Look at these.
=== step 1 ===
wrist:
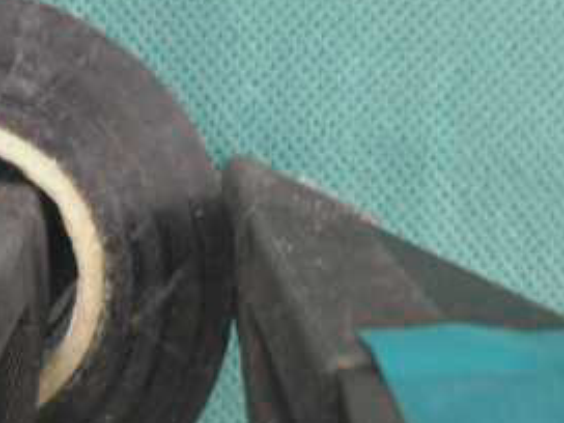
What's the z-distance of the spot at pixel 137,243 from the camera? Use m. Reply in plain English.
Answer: Along the camera's viewing axis, the spot at pixel 137,243 is 0.12 meters out.
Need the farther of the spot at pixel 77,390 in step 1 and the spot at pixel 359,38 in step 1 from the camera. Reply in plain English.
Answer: Checking the spot at pixel 77,390 in step 1 against the spot at pixel 359,38 in step 1, the farther from the camera turns out to be the spot at pixel 359,38 in step 1.
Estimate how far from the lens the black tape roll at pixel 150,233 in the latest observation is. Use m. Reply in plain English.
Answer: By my estimate, the black tape roll at pixel 150,233 in the latest observation is 0.12 meters from the camera.
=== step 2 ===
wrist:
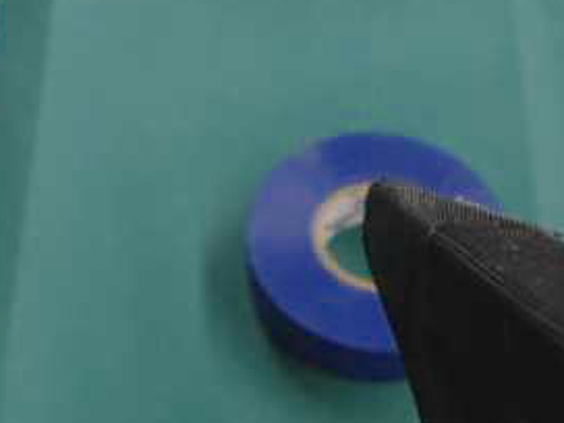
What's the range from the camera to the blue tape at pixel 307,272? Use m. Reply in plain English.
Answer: Along the camera's viewing axis, the blue tape at pixel 307,272 is 0.38 meters out.
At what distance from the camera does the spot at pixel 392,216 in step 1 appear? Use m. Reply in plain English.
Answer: Seen from the camera, the spot at pixel 392,216 in step 1 lies at a depth of 0.16 meters.
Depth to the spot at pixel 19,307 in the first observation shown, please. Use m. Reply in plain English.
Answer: The distance from the camera to the spot at pixel 19,307 in the first observation shown is 0.11 meters.
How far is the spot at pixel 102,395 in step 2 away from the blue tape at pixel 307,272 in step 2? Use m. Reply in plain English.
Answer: The real-world distance between the spot at pixel 102,395 in step 2 and the blue tape at pixel 307,272 in step 2 is approximately 0.07 meters.
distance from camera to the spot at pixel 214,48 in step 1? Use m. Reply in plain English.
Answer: The range from the camera to the spot at pixel 214,48 in step 1 is 0.15 meters.
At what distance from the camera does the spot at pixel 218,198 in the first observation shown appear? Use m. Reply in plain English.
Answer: The distance from the camera to the spot at pixel 218,198 in the first observation shown comes out to 0.12 meters.
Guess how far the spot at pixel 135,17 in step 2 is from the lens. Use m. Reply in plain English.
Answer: The spot at pixel 135,17 in step 2 appears at a camera distance of 0.46 meters.
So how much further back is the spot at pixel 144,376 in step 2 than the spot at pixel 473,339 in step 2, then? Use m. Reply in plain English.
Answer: The additional distance from the camera to the spot at pixel 144,376 in step 2, beyond the spot at pixel 473,339 in step 2, is 0.25 meters.
